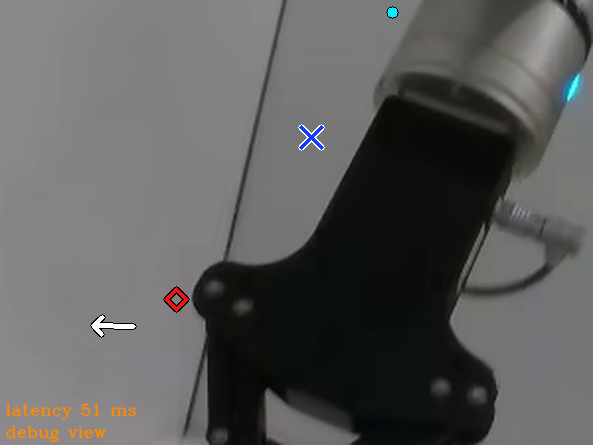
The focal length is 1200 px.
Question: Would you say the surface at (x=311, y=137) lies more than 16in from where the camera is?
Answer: yes

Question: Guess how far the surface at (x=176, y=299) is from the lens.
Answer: approximately 35.0in

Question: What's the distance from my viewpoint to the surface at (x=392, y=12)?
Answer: approximately 35.9in

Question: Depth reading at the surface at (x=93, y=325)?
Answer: approximately 31.3in

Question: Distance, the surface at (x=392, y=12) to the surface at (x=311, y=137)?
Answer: approximately 4.5in

